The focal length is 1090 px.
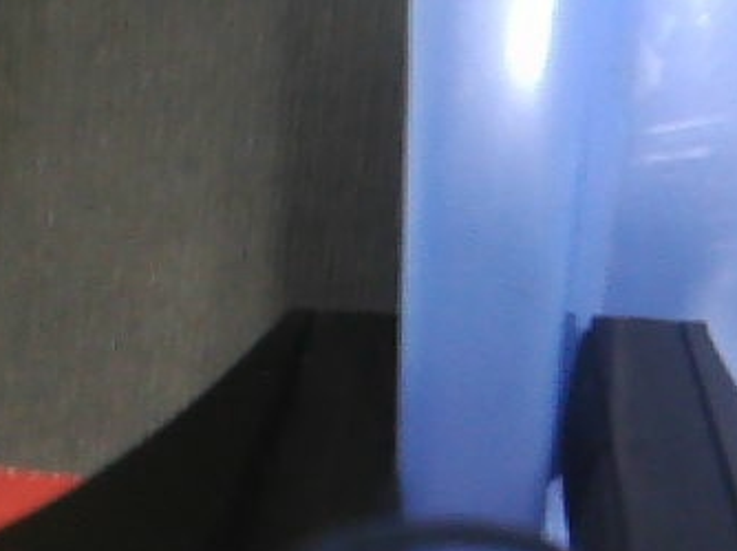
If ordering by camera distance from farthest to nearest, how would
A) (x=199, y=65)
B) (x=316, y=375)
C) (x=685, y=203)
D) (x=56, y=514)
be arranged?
(x=199, y=65) > (x=685, y=203) > (x=316, y=375) > (x=56, y=514)

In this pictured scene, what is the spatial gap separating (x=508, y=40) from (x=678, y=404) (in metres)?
0.036

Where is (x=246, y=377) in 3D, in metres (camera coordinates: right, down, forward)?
(-0.010, 0.009, 0.096)

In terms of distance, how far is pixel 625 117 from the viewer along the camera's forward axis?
0.423 feet

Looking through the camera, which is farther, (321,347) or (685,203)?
(685,203)

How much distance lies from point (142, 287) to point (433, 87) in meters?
0.143

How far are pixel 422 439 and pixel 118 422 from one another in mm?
142

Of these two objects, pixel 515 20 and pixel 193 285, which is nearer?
pixel 515 20

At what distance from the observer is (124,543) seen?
7.3cm

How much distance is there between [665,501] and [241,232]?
5.47 inches

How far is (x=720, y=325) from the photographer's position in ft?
0.429

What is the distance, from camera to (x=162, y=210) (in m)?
0.212

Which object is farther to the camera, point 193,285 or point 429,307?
point 193,285

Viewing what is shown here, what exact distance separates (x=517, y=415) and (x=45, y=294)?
14.6cm

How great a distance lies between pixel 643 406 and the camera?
0.307 feet

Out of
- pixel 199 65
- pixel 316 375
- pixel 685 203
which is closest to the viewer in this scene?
pixel 316 375

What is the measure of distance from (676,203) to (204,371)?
4.50 inches

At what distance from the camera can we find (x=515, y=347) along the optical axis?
8.9cm

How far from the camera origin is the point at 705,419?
92mm

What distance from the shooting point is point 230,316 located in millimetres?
214

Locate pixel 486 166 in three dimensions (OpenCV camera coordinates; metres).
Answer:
(0.009, -0.008, 0.083)

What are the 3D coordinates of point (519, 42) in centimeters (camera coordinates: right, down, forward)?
(1.1, -1.7, 8.0)

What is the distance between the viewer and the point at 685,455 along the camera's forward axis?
0.285ft
